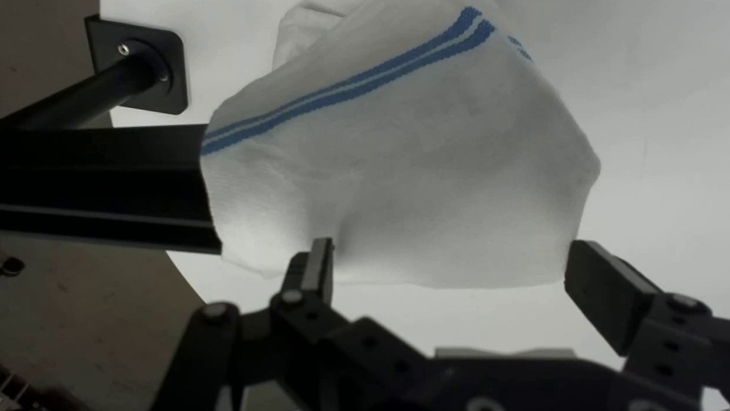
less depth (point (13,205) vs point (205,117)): point (13,205)
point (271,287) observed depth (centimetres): 54
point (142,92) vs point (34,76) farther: point (34,76)
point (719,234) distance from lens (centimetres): 43
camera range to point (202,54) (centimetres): 39
